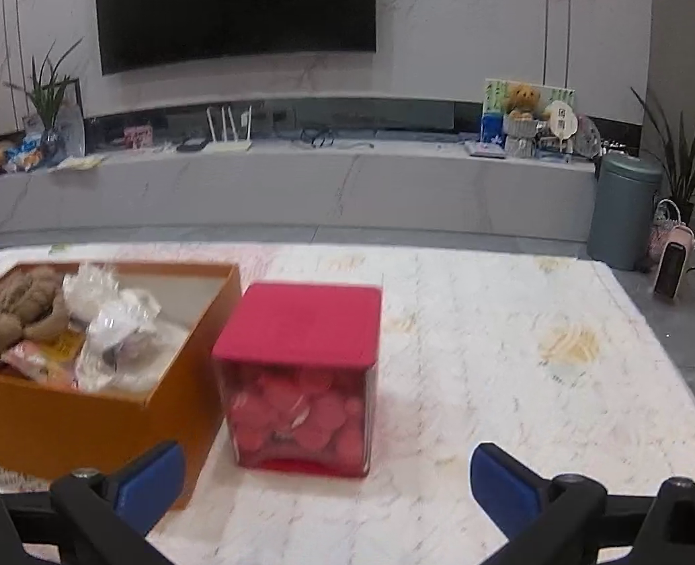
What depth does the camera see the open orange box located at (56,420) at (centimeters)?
about 31.6 cm
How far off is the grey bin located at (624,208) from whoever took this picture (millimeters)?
about 1602 mm
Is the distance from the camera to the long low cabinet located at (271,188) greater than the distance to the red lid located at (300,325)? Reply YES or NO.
YES
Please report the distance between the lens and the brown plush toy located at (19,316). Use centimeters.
about 42.8 cm
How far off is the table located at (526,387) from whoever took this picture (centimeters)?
about 48.7 cm
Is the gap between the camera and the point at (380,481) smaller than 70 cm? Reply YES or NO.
YES
